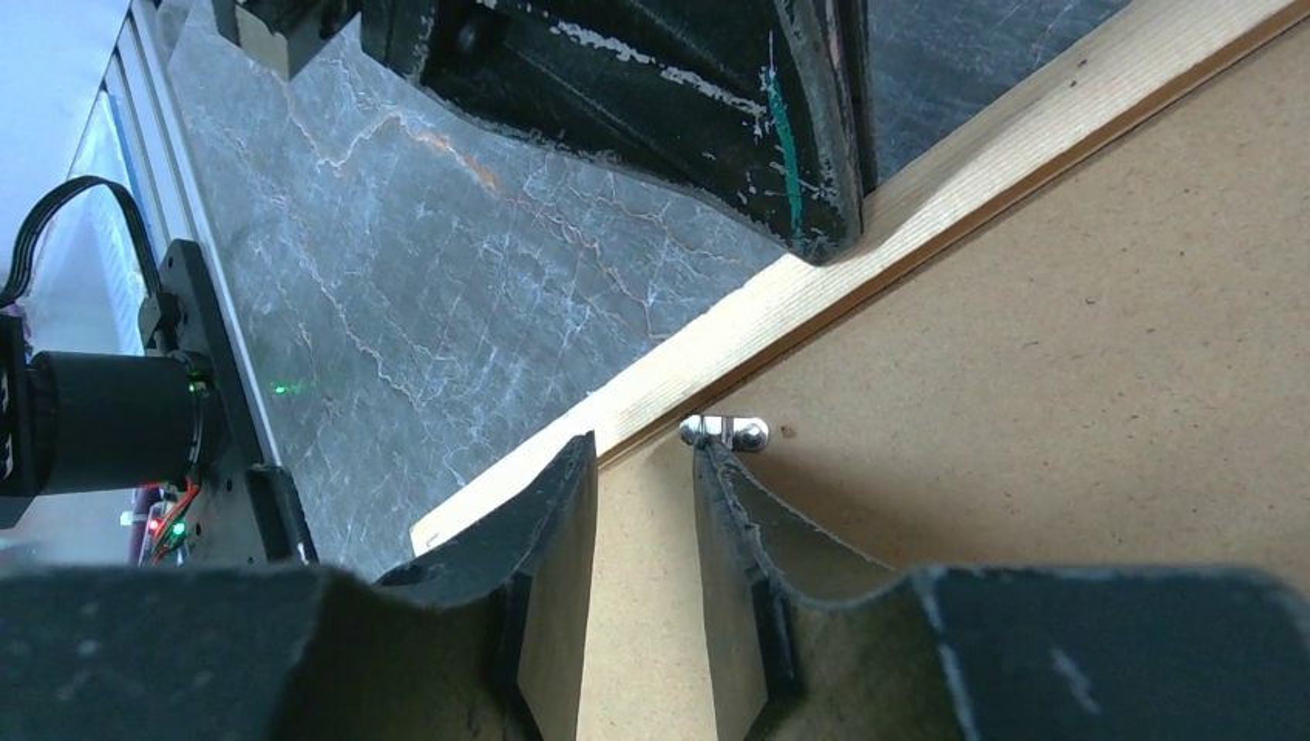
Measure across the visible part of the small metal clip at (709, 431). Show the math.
Real size ≈ 2.1 cm
Edges: (678, 430), (768, 435)
Apparent size = √((768 − 678)² + (435 − 430)²) = 90 px
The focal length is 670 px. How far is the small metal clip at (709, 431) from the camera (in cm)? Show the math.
Distance = focal length × real size ÷ apparent size = 670 × 2.1 ÷ 90 = 15.6 cm
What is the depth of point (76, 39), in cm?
44.9
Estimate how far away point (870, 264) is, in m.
0.126
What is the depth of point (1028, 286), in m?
0.118
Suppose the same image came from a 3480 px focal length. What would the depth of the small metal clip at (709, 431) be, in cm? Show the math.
Distance = focal length × real size ÷ apparent size = 3480 × 2.1 ÷ 90 = 81.2 cm
